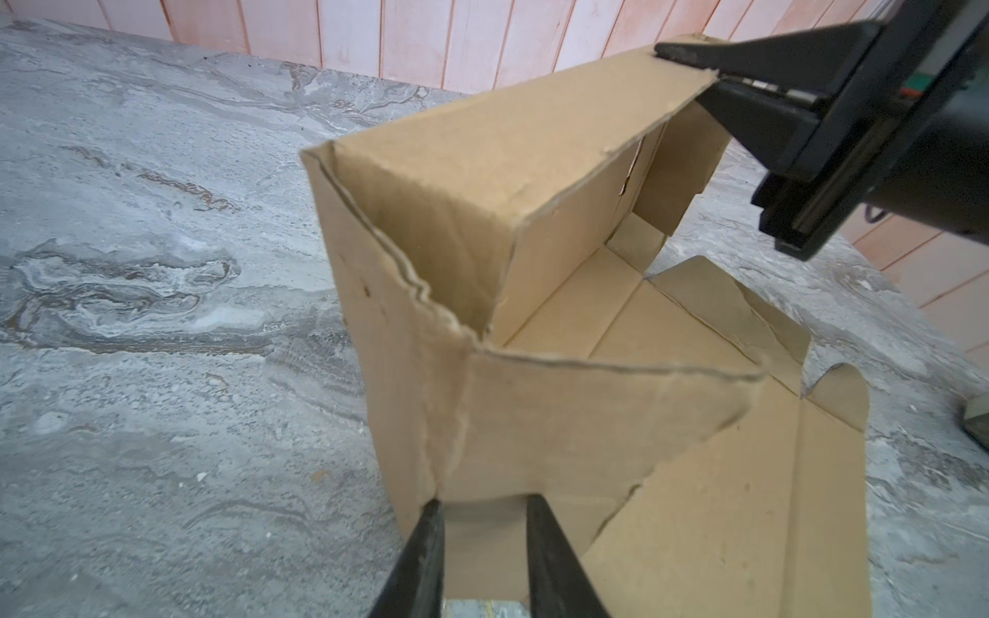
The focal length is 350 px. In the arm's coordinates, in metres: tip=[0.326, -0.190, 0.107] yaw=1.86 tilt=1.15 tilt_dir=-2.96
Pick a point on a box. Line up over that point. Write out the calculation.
Box: at (618, 91)
Where the gripper would land: (481, 519)
Offset right in the picture ≈ 0.032 m
Offset up in the picture ≈ 0.111 m
Picture right, in the arm's axes = (cos(yaw), sin(yaw)) = (cos(1.86), sin(1.86)) = (-0.285, 0.958)
Picture up, in the arm's axes = (-sin(yaw), cos(yaw)) = (-0.958, -0.285)
Move = offset right * picture right + offset up * picture up = 0.032 * (-0.285, 0.958) + 0.111 * (-0.958, -0.285) = (-0.115, -0.001) m
Target = tip + move = (0.326, -0.190) + (-0.115, -0.001) = (0.211, -0.191) m
Length of the move = sqrt((-0.115)^2 + (-0.001)^2) = 0.115 m
Already lined up (within 0.02 m)? 0.115 >= 0.02, so no
